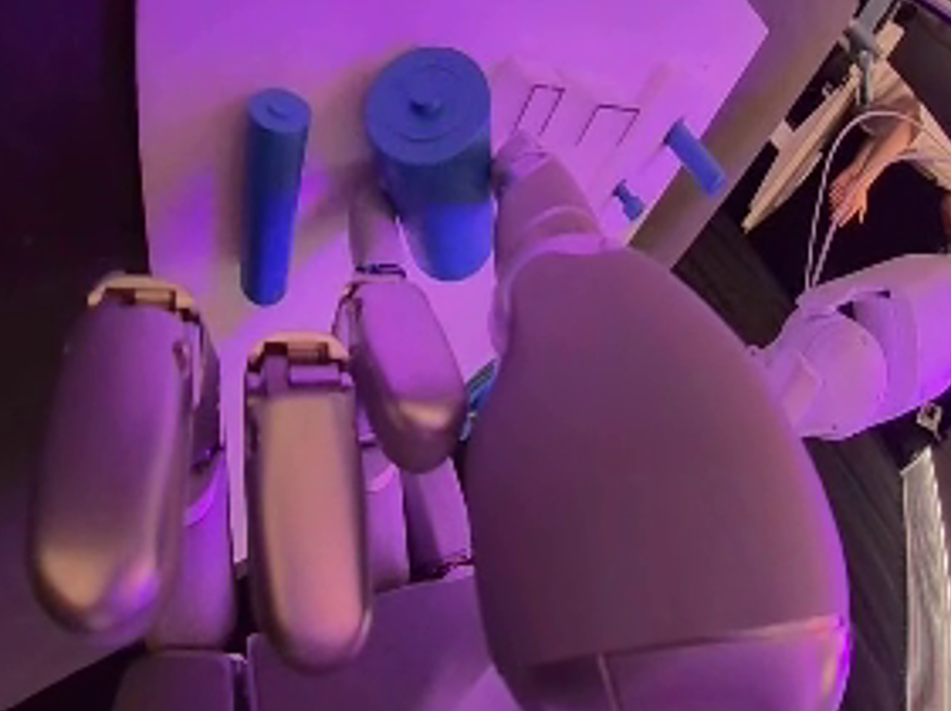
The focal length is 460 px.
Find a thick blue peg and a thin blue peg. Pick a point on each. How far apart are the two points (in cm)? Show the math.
Thick blue peg: pixel (434, 147), depth ≈ 10.6 cm
Thin blue peg: pixel (272, 194), depth ≈ 9.8 cm
Difference across the image ≈ 3.9 cm
Depth difference = 10.6 − 9.8 = 0.8 cm
Straight-line distance = √(difference across the image² + depth difference²) = √(3.9² + 0.8²) = 4.0 cm
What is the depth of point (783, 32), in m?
0.324
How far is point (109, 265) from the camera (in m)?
0.095
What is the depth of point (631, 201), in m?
0.265
